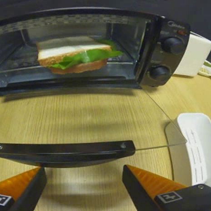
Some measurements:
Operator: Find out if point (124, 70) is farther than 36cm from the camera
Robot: no
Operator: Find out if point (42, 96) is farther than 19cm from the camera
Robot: yes
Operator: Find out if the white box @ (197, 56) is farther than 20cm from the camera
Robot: yes
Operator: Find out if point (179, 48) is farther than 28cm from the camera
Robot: no
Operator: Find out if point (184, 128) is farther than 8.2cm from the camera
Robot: yes
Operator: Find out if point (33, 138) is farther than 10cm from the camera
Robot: yes
